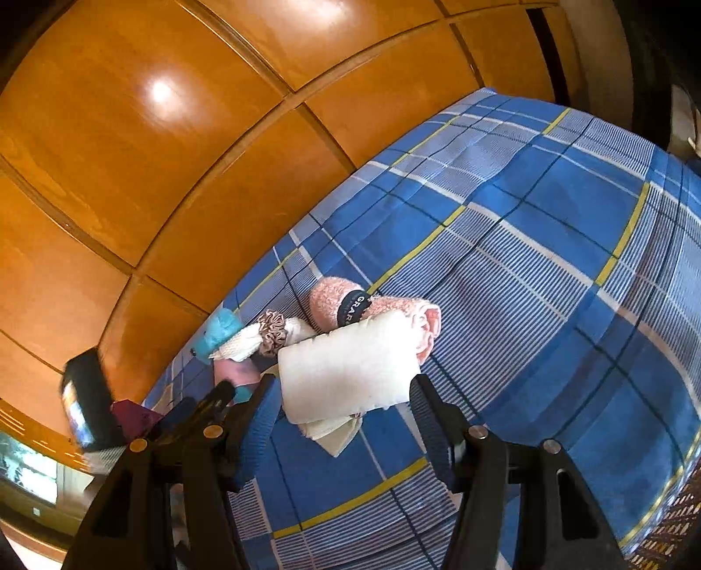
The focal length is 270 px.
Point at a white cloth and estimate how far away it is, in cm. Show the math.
Position in the image: (361, 367)
Edge pixels: (338, 328), (366, 411)
Size in pixels = sqrt((366 - 338)^2 + (411 - 328)^2) = 88 px
Actual size ≈ 5.7 cm
Distance = focal length * actual size / size in pixels = 270 * 5.7 / 88 = 17.5 cm
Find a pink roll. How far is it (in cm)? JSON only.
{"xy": [339, 301], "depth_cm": 22.4}
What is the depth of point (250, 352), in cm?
26.0
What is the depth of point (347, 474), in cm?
18.3
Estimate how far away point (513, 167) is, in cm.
23.1
